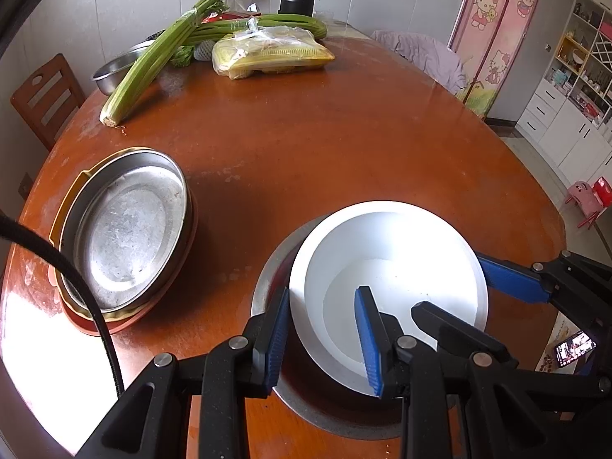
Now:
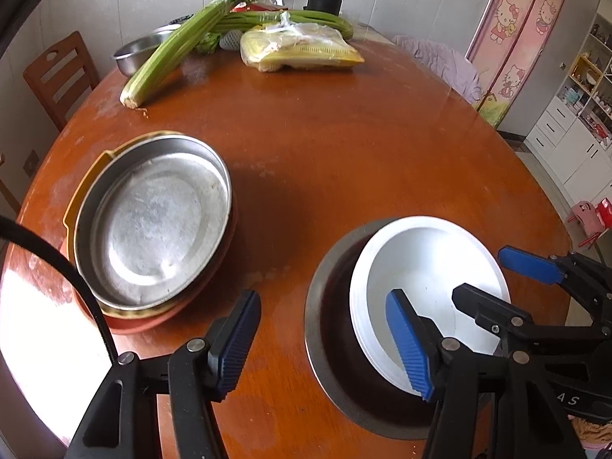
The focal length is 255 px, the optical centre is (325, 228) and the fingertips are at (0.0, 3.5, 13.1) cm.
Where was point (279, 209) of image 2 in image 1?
[242, 212]
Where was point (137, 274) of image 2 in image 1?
[113, 281]
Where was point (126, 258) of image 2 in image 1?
[104, 267]
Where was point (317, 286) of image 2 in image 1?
[264, 282]
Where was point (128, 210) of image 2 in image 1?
[105, 223]
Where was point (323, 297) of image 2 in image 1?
[269, 293]
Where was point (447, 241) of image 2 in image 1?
[406, 225]
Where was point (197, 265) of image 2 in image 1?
[159, 268]
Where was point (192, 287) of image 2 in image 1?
[158, 290]
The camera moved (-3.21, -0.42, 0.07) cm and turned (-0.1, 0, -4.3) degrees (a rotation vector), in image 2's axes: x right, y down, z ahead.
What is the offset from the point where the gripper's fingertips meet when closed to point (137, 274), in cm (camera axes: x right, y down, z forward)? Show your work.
Match in image 1: (113, 281)
Lens distortion: too large to triangulate
Depth by eye ≈ 14.0 cm
Right of the camera ≈ -13.1 cm
Down from the camera ≈ 3.2 cm
From the fingertips = (right, down, depth) − fingertips = (-13.1, 3.2, 14.0) − (0.0, 3.5, 13.1) = (-13.1, -0.3, 0.9) cm
Between the fingers? no
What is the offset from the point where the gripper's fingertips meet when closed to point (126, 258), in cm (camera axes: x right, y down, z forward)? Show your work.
Match in image 1: (104, 267)
Lens distortion: too large to triangulate
Depth by eye ≈ 14.4 cm
Right of the camera ≈ -14.6 cm
Down from the camera ≈ 2.2 cm
From the fingertips = (right, down, depth) − fingertips = (-14.6, 2.2, 14.4) − (0.0, 3.5, 13.1) = (-14.6, -1.3, 1.3) cm
Between the fingers? no
